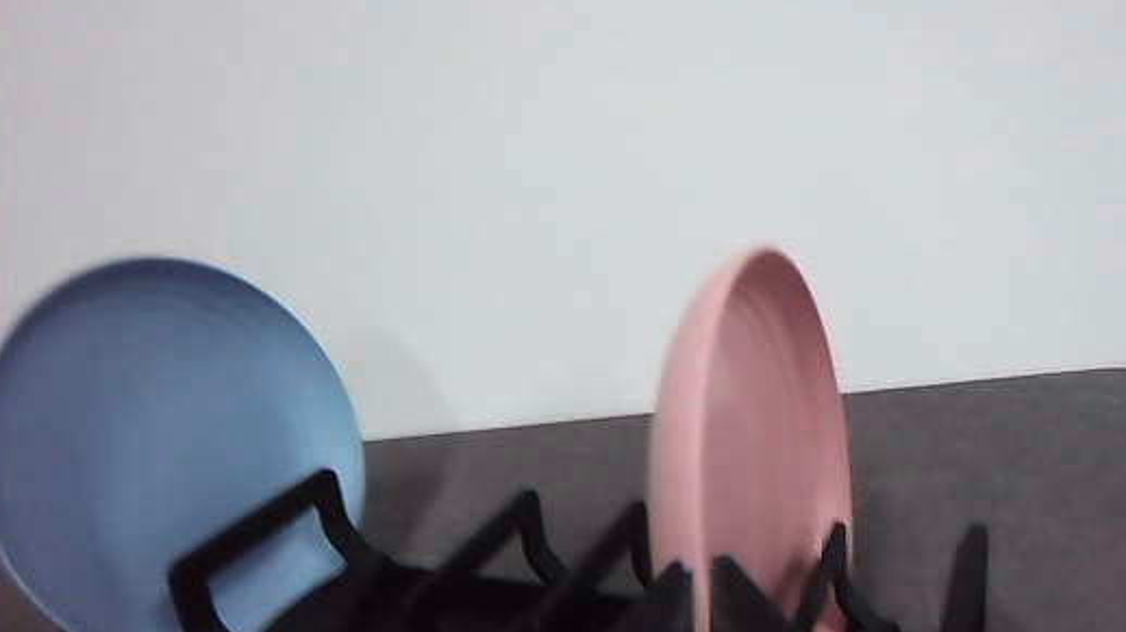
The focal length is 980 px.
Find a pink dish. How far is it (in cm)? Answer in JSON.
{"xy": [748, 437], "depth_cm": 42.3}
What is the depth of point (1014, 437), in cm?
68.0
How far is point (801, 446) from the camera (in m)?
0.462
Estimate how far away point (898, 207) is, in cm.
72.8
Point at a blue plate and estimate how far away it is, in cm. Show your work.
Location: (159, 398)
Edge pixels: (14, 576), (296, 324)
Size in the image = √((296 − 14)² + (576 − 324)²) = 378 px
Real size ≈ 19.0 cm
Distance from the camera = focal length × real size ÷ size in the image = 980 × 19.0 ÷ 378 = 49.3 cm
